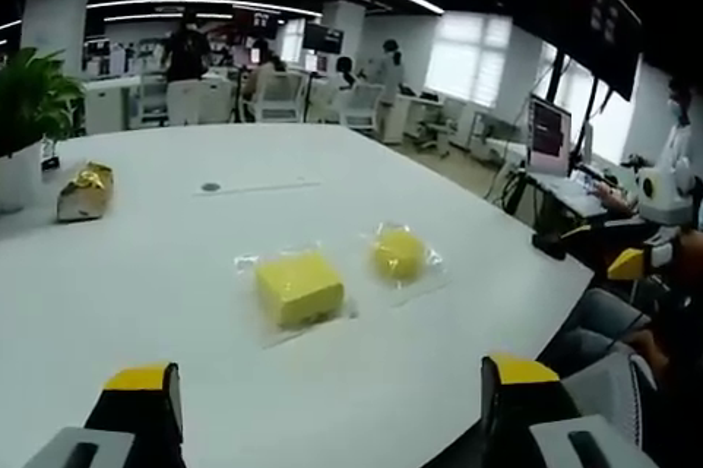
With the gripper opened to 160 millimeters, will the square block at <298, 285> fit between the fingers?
yes

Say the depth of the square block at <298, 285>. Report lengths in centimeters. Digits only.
34.2

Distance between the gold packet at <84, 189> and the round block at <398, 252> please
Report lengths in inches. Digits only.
21.1

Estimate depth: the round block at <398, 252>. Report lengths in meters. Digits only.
0.440

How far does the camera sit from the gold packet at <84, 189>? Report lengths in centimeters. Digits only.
40.9

